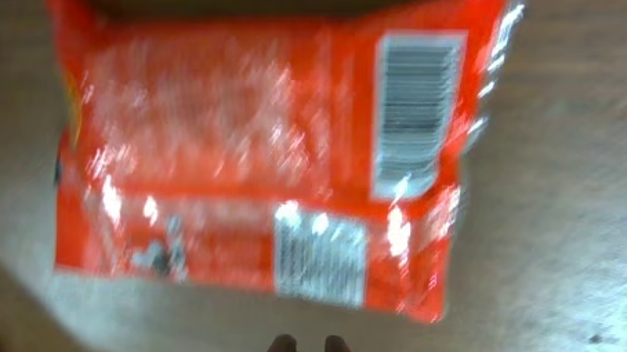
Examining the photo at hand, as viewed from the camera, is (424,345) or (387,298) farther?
(424,345)

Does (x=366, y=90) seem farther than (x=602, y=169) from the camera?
No

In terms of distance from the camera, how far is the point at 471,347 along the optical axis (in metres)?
0.173

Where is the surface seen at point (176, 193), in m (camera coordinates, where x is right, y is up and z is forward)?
(-0.045, -0.006, 0.147)

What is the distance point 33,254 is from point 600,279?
252mm

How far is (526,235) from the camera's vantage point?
15.2cm

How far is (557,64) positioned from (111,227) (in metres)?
0.155

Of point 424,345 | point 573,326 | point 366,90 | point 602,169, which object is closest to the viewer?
point 366,90

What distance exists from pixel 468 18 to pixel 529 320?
4.49 inches

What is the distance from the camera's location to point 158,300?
21.2cm

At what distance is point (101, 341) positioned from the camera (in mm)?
236

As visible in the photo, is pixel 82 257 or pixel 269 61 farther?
pixel 82 257

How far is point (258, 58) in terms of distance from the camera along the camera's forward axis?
0.403ft

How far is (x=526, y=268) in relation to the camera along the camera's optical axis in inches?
6.14

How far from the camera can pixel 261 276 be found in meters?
0.150

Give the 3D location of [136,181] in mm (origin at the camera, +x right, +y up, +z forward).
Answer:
(-59, -2, 149)

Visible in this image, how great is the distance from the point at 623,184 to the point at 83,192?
0.180m

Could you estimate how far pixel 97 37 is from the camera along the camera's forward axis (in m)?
0.145

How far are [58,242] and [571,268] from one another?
0.634 feet

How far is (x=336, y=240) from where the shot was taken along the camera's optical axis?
5.40 inches

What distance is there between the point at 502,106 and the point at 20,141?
0.200m

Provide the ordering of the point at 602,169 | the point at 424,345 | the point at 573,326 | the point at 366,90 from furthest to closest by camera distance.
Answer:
the point at 424,345 > the point at 573,326 > the point at 602,169 > the point at 366,90

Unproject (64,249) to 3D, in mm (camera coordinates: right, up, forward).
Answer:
(-101, -30, 178)
